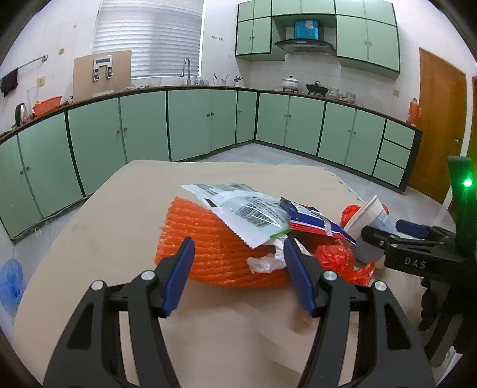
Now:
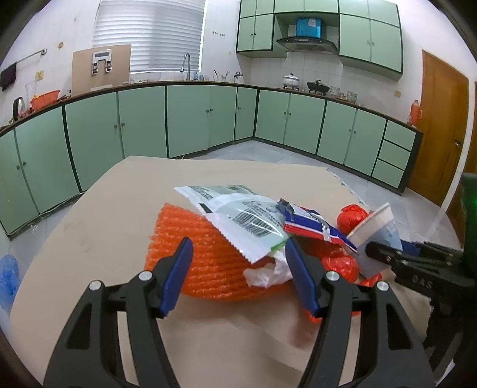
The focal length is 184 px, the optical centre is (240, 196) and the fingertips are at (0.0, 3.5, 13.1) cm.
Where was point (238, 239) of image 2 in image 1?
[241, 229]
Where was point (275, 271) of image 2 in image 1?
[276, 256]
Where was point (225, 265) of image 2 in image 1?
[230, 254]
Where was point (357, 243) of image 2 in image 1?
[355, 234]
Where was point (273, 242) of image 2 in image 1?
[273, 231]
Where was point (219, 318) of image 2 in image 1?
[223, 306]
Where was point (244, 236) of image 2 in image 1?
[246, 227]
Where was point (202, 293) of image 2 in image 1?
[209, 279]
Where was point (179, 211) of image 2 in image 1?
[188, 203]
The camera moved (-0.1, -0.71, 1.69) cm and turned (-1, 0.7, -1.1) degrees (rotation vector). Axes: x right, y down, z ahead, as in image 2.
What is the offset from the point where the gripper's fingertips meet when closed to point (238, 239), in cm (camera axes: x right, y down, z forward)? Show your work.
Same point in image 1: (241, 229)
Lens distortion: too large to triangulate
Estimated depth: about 12.7 cm
Right of the camera = (x - centre x) * depth / focal length = (238 - 240) * 12.7 / 184 = -0.1 cm
Down from the camera = (y - centre y) * depth / focal length = (239 - 196) * 12.7 / 184 = 3.0 cm
Offset = (right, down, depth) - fingertips = (-0.1, 3.0, 12.7) - (0.0, 3.5, 13.1) = (-0.1, -0.5, -0.4) cm
If I closed now, would that point be between the fingertips? yes
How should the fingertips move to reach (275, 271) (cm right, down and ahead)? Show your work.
Same point in image 1: (276, 256)
Lens distortion: too large to triangulate
Estimated depth: about 12.2 cm
Right of the camera: about 2.6 cm
Down from the camera: about 5.4 cm
Offset = (right, down, depth) - fingertips = (2.6, 5.4, 12.2) - (0.0, 3.5, 13.1) = (2.6, 1.9, -0.9) cm
If I closed now, would that point be between the fingertips? maybe
